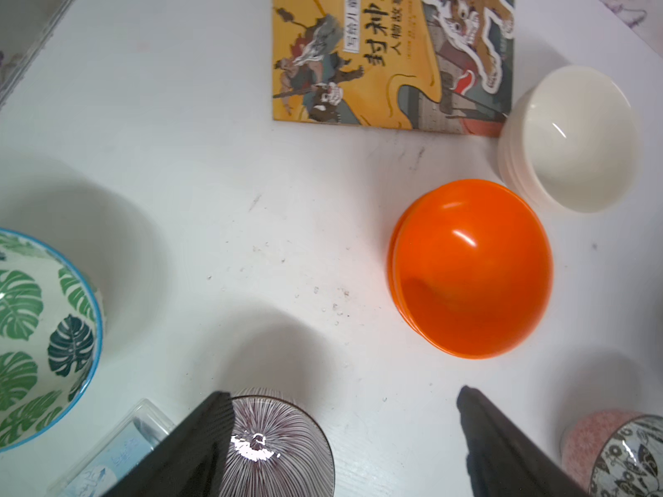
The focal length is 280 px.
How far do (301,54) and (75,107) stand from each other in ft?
0.590

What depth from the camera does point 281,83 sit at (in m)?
0.237

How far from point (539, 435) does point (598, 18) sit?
0.422 meters

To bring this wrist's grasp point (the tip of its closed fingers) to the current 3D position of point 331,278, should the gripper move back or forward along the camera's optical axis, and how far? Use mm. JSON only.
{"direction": "forward", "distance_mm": 153}

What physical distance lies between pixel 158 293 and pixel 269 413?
0.411ft

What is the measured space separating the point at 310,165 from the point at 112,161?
15.5 centimetres

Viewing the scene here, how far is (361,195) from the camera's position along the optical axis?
252 millimetres

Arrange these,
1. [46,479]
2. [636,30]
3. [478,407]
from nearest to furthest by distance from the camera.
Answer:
[478,407]
[46,479]
[636,30]

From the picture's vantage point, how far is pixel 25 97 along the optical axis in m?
0.222

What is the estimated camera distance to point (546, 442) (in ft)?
0.894

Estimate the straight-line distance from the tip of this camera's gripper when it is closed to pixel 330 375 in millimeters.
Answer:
162

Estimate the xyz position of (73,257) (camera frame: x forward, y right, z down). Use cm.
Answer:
(22.5, -19.6, 0.6)

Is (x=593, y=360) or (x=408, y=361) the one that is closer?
(x=408, y=361)

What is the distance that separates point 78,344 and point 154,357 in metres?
0.049

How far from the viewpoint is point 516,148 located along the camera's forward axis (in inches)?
8.37

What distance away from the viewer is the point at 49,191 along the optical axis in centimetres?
22.3

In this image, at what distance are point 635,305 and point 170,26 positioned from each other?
523 millimetres

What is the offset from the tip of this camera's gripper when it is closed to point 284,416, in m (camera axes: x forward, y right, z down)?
(0.130, -0.042, 0.075)

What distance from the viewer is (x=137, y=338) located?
9.04 inches

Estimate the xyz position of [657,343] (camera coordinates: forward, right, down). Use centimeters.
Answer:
(29.2, 36.4, 9.9)

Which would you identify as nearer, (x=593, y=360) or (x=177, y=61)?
(x=177, y=61)

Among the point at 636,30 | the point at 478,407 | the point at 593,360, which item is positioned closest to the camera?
the point at 478,407

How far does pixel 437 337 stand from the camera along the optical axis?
0.616 feet

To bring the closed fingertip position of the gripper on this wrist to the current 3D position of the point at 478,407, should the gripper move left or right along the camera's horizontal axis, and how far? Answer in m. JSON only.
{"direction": "right", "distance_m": 0.038}

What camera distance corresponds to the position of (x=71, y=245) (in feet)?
0.737

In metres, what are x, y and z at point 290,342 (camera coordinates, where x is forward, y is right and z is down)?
(0.244, -0.035, 0.076)

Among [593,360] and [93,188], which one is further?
[593,360]
